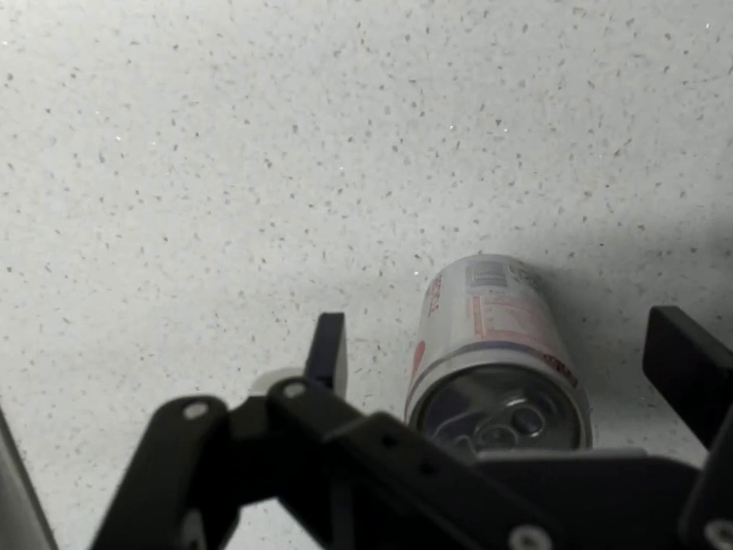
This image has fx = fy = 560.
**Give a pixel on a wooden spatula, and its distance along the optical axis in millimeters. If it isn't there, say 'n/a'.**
n/a

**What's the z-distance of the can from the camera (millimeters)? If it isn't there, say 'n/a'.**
186 millimeters

